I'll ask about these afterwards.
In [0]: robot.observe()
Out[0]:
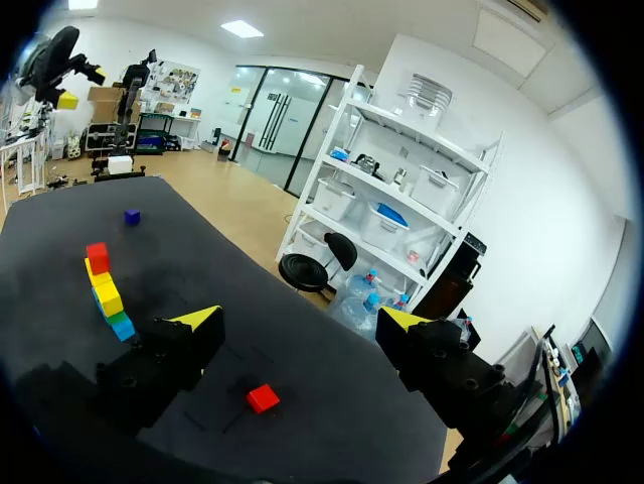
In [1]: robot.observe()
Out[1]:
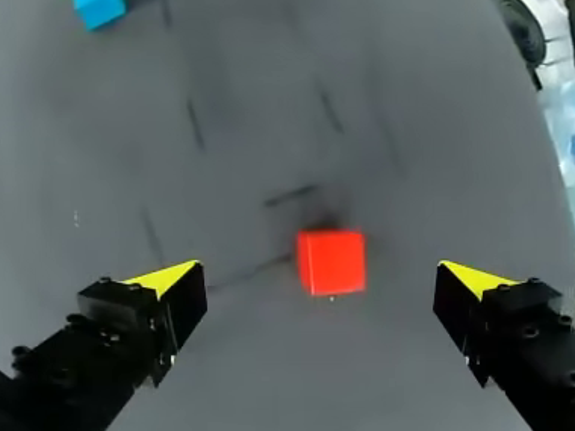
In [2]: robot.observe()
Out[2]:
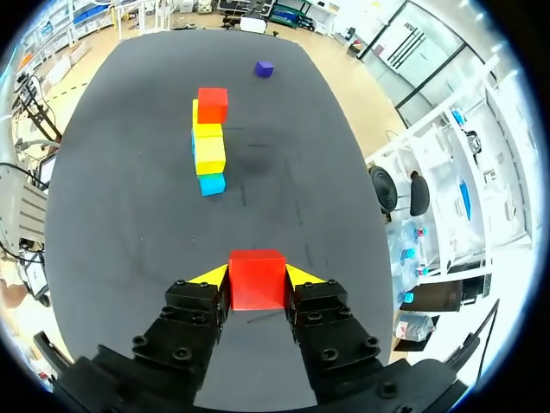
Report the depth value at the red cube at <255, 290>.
Roughly 0.09 metres.
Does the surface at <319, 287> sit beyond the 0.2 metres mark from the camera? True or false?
false
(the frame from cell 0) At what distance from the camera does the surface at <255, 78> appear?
Roughly 3.35 metres from the viewpoint.
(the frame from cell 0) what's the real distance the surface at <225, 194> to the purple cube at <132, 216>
Looks like 2.40 metres.
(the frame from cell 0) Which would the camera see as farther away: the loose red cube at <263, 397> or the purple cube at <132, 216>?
The purple cube sits farther back.
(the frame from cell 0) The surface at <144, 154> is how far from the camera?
Roughly 2.74 metres.
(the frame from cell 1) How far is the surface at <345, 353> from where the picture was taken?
Estimated at 0.20 metres.
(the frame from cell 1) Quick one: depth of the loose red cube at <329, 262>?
That's 0.16 metres.
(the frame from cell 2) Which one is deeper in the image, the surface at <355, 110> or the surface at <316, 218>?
The surface at <355, 110>.
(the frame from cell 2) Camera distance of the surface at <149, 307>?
Approximately 0.17 metres.
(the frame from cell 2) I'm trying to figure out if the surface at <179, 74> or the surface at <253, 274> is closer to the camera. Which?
Looks like the surface at <253, 274>.
